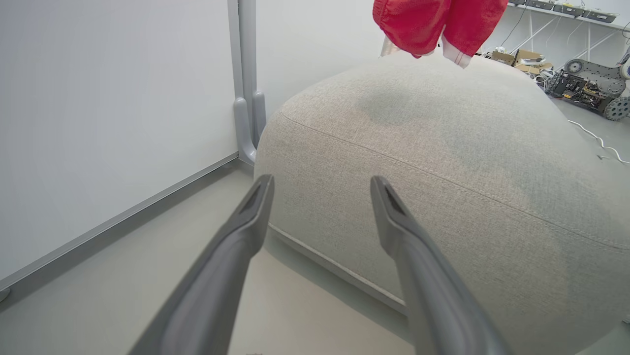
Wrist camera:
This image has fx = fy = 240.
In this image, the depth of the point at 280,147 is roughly 37.8 centimeters.
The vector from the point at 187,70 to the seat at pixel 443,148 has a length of 49.8 centimeters.
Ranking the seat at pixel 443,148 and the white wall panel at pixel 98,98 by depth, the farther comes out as the white wall panel.
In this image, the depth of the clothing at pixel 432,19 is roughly 28.9 centimeters.
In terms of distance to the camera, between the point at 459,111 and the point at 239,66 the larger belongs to the point at 239,66.
